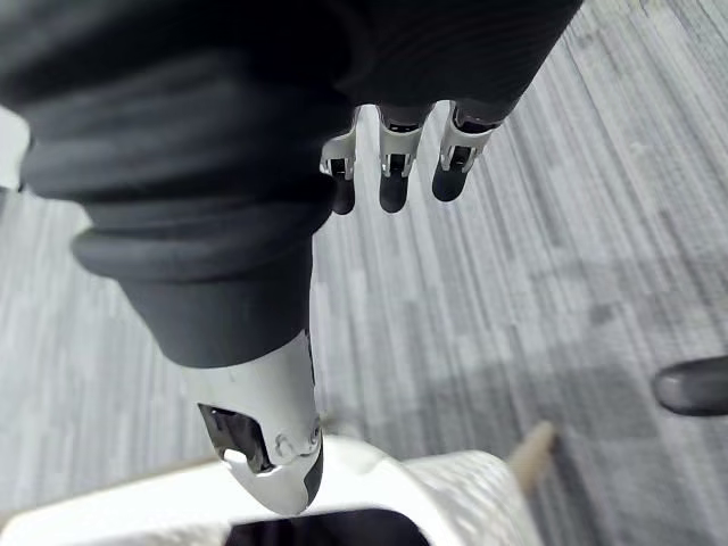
* **closest to lens, the point at x=523, y=108 or the point at x=710, y=289:** The point at x=710, y=289
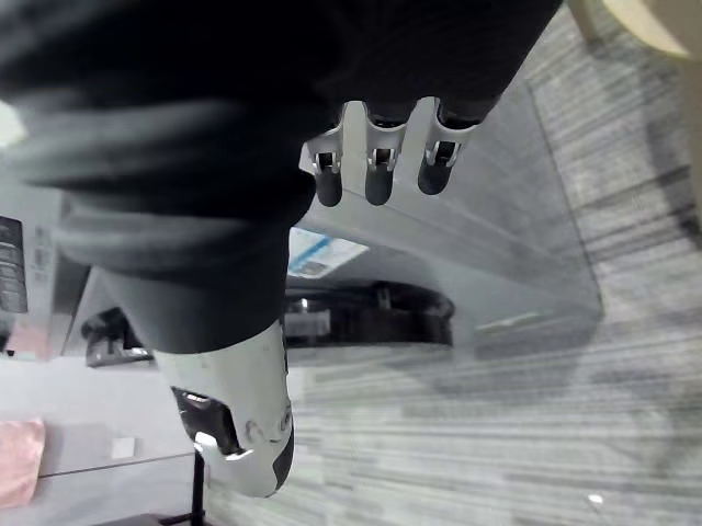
* **closest to lens, the point at x=529, y=436 or the point at x=275, y=409:** The point at x=275, y=409
